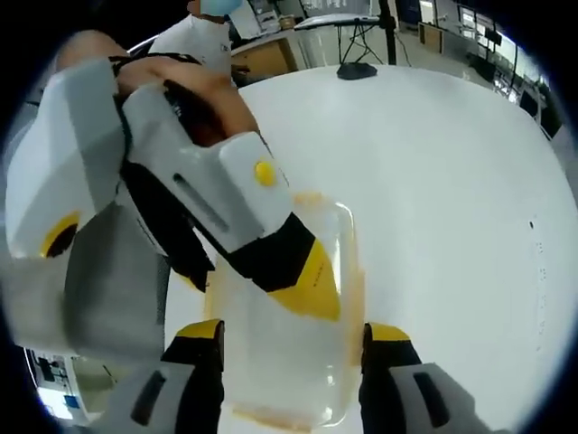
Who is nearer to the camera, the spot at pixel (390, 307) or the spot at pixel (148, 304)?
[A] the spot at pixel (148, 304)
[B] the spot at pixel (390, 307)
B

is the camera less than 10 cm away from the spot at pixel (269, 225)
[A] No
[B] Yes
B

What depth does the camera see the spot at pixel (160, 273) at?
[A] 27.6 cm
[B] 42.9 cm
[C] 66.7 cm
A

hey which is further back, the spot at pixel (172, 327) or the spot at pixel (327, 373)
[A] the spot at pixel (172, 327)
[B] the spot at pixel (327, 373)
A

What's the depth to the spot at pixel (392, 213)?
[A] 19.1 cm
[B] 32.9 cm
A

